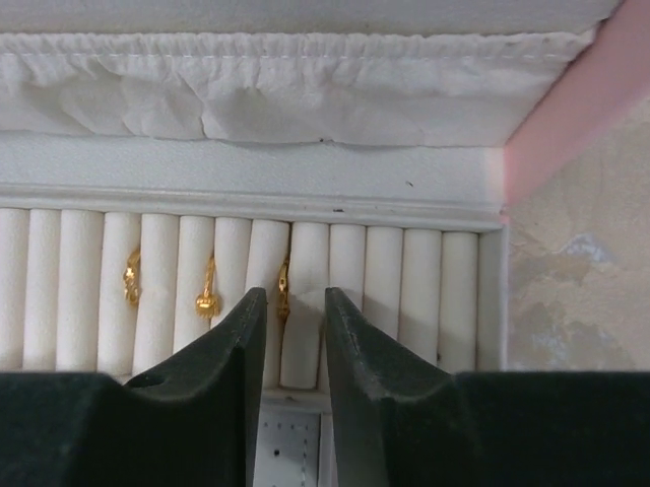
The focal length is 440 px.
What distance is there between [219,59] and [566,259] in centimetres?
19.2

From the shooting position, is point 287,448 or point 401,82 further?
point 287,448

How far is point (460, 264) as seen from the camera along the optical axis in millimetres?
152

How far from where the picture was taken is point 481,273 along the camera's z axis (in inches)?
5.90

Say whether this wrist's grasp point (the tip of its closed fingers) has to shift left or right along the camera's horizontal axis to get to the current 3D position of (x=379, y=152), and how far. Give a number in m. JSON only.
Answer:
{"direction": "right", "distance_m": 0.027}

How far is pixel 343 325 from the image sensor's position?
10.7 centimetres

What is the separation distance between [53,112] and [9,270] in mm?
67

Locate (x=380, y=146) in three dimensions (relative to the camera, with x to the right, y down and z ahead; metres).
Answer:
(0.017, -0.031, 0.143)

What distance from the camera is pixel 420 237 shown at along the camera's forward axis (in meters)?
0.15

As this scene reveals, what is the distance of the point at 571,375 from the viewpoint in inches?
1.37

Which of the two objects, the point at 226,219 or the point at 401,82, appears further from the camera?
the point at 226,219

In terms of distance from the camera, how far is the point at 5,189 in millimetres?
143

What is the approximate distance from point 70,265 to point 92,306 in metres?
0.02

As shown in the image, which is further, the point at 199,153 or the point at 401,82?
the point at 199,153

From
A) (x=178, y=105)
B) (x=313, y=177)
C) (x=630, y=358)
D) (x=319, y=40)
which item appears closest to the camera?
(x=319, y=40)

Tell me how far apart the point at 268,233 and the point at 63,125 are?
0.243ft

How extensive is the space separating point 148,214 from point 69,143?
0.04m

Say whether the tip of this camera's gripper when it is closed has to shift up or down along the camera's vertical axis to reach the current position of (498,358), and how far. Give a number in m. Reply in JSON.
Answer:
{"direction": "down", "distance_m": 0.018}

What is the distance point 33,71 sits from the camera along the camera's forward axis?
0.10m

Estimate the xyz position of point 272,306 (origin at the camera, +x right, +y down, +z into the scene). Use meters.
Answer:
(-0.018, 0.022, 0.152)

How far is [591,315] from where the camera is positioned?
0.716ft

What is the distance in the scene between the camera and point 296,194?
142 millimetres

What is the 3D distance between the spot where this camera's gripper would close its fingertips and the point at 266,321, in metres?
0.01

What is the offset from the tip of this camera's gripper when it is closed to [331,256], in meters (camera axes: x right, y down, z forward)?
(0.012, -0.013, 0.005)

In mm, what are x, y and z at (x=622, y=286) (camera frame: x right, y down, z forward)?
(143, 21, 219)

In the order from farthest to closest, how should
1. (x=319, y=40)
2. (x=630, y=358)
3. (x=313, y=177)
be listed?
(x=630, y=358), (x=313, y=177), (x=319, y=40)

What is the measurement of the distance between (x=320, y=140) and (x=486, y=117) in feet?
0.16
